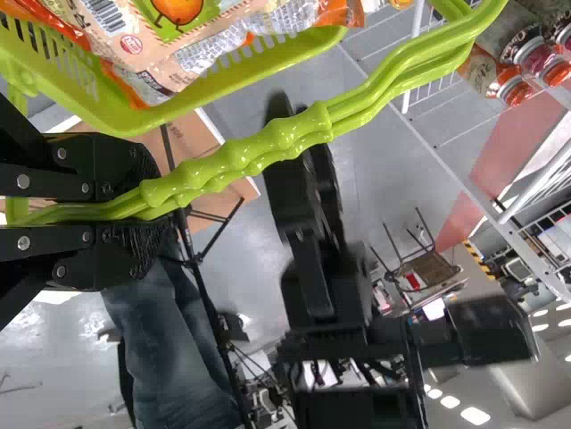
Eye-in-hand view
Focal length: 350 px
<question>From where this photo was taken, how far away is the basket handle at (241,156), in centimeters?</question>
<answer>14.8 cm.</answer>
<question>Is the surface at (504,351) at less than 10 cm from the camera?</question>
<answer>No.</answer>
<question>Which of the surface at (271,136) and the surface at (455,351) is the camera farther from?</question>
<answer>The surface at (455,351).</answer>
<question>So how far away from us is the surface at (215,160) in this picture, in centimeters?</question>
<answer>15.0 cm.</answer>
<question>For this image, determine the depth of the surface at (429,70). In centimeters, please.</question>
<answer>15.7 cm.</answer>
<question>How far back from the lens is the surface at (363,96), in centimeters?</question>
<answer>14.8 cm.</answer>
<question>Work out how far the surface at (524,336) is from the camera's viewpoint. In centimeters, please.</question>
<answer>24.3 cm.</answer>
<question>Distance, the surface at (504,351) to the basket handle at (241,156), in centimeters?</question>
<answer>23.5 cm.</answer>
